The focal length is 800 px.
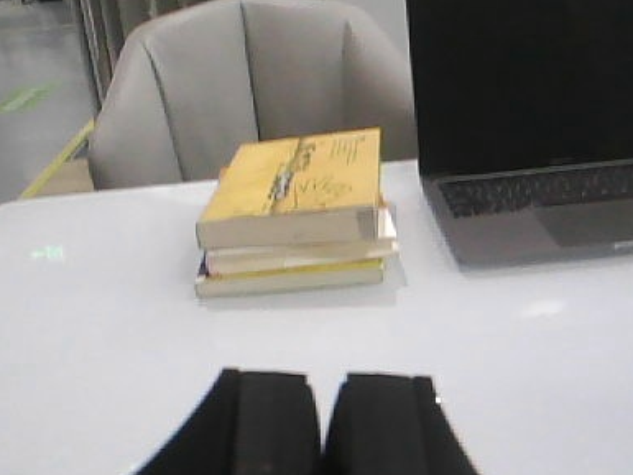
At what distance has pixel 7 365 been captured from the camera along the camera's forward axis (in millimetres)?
596

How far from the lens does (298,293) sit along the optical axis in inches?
25.72

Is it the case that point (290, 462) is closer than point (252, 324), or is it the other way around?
point (290, 462)

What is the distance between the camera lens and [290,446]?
0.321 ft

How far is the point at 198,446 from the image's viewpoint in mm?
96

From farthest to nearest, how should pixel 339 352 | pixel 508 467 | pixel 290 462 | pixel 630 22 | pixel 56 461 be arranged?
pixel 630 22 → pixel 339 352 → pixel 56 461 → pixel 508 467 → pixel 290 462

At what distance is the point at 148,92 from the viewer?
1142mm

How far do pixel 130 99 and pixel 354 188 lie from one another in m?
0.557

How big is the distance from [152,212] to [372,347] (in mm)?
378

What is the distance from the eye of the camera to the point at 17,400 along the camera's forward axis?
55.0cm

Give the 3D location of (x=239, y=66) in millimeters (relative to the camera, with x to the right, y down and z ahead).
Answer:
(-113, -251, 1188)

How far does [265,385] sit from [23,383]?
506 millimetres

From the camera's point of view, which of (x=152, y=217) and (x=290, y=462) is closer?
(x=290, y=462)

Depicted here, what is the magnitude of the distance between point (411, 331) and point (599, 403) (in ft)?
0.475

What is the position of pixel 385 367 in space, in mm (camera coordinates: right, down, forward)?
(47, 88, 541)

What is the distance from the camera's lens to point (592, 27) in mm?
811

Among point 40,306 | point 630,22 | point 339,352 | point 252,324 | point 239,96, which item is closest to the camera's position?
point 339,352

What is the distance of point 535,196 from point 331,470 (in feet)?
2.313

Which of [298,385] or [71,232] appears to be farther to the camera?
[71,232]

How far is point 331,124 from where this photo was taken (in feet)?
3.908

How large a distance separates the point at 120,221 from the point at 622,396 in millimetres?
544

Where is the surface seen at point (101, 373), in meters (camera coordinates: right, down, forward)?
(-0.152, 0.096, 0.571)

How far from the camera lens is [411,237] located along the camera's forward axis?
733 millimetres
